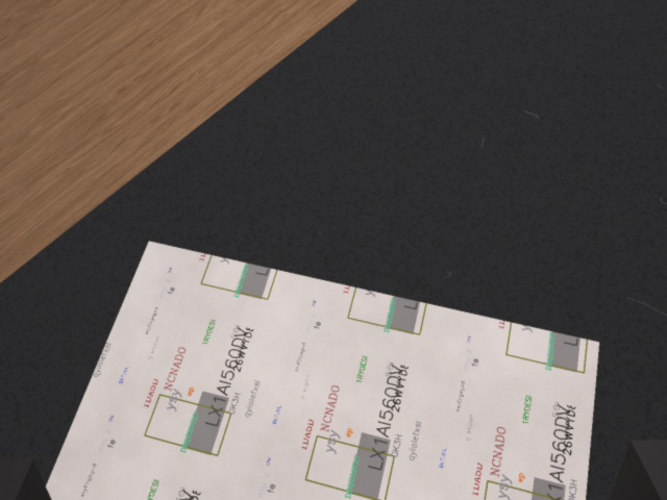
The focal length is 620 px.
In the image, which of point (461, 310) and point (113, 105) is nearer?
point (461, 310)

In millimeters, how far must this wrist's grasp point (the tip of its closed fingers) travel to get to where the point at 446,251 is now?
315

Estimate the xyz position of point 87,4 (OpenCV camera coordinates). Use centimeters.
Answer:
(-56.2, -55.9, 141.0)

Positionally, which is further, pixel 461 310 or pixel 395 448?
pixel 461 310

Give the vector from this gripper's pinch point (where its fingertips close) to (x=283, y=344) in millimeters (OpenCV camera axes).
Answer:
(-31, 21, 283)

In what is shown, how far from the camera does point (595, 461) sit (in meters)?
0.348

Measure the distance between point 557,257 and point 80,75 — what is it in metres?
1.210

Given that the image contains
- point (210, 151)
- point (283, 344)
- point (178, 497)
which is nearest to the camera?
point (178, 497)

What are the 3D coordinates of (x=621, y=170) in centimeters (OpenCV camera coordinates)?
(19.8, -5.5, 42.6)

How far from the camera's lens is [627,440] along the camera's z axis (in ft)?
1.156

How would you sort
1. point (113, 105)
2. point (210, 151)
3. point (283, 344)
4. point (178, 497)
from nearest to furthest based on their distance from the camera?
point (178, 497) → point (283, 344) → point (210, 151) → point (113, 105)

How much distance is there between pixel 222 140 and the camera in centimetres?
45.3

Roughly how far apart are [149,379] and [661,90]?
41.0 cm

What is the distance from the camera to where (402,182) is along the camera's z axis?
43.0cm

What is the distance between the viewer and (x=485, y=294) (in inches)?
15.48

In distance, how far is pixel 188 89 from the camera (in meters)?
1.294

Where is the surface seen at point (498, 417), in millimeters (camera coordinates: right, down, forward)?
(96, 98, 361)

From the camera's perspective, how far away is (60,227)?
1.170m

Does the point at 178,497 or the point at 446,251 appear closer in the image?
the point at 178,497

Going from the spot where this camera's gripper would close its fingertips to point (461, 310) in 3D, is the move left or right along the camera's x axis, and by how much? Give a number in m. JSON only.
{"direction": "right", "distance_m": 0.080}

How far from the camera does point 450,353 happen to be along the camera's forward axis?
0.378 metres

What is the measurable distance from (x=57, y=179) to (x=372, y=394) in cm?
104.1

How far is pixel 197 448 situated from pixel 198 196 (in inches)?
6.70

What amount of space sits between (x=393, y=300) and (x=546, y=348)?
0.097 metres

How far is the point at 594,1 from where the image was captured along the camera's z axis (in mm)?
491

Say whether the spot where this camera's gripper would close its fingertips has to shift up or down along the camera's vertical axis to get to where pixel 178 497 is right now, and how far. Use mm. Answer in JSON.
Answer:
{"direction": "down", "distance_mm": 103}

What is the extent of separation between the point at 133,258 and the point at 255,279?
0.279 feet
